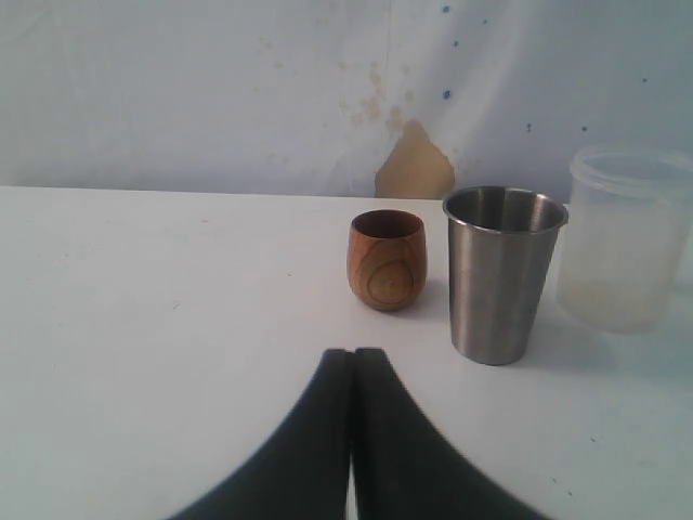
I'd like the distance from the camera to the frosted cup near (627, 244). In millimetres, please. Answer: 429 millimetres
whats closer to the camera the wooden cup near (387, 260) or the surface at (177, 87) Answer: The wooden cup near (387, 260)
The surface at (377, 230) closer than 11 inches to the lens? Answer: Nope
